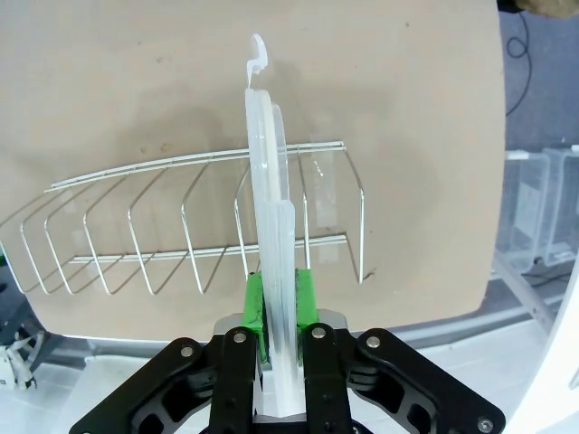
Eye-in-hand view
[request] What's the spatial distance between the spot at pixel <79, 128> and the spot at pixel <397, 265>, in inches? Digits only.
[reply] 13.5
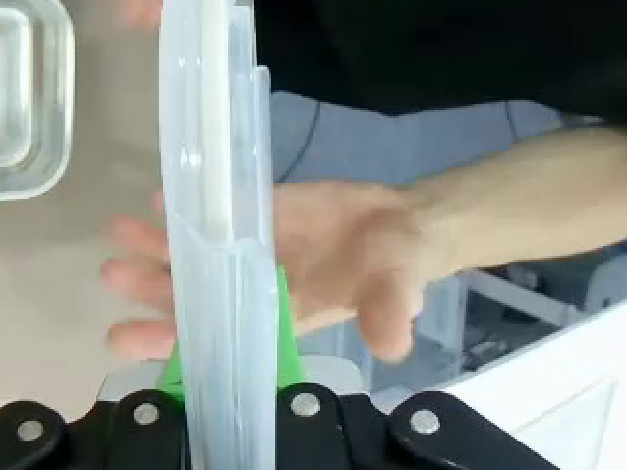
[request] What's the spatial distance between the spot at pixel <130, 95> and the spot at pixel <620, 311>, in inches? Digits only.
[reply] 37.8
